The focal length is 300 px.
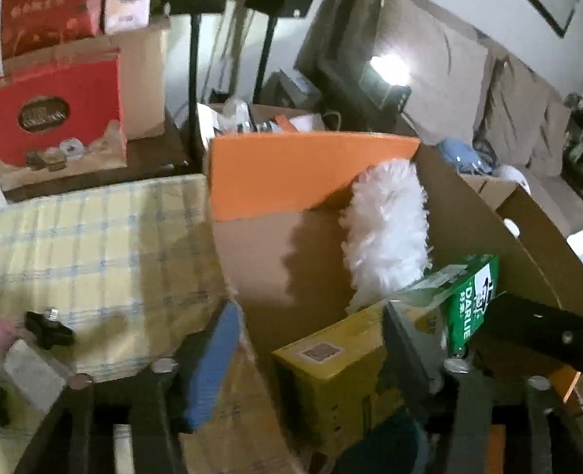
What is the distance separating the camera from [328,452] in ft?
0.408

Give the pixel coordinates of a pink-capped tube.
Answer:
[25, 366]

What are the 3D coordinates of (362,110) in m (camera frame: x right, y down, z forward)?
(0.160, -0.291, 0.638)

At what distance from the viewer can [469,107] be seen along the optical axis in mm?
911

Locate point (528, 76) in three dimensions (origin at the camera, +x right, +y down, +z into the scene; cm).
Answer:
(112.6, -77.2, 95.5)

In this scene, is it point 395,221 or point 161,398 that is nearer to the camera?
point 161,398

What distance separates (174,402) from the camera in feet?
0.222

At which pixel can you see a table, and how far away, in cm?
(67, 248), 22.6 cm

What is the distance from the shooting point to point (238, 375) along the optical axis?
0.200 m

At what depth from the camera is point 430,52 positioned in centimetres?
75.7

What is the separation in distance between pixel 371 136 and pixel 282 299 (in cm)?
17.7

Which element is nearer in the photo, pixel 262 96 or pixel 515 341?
pixel 515 341

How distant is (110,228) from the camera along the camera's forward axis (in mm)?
253

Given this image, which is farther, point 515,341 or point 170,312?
point 170,312

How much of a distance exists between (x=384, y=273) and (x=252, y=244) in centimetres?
12.6

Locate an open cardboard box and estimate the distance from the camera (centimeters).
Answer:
[263, 268], 26.3 centimeters

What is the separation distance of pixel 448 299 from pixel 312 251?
5.54 inches

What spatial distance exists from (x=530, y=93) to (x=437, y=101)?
751 mm

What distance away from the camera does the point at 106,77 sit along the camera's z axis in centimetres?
39.8

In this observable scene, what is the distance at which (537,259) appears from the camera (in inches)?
15.40
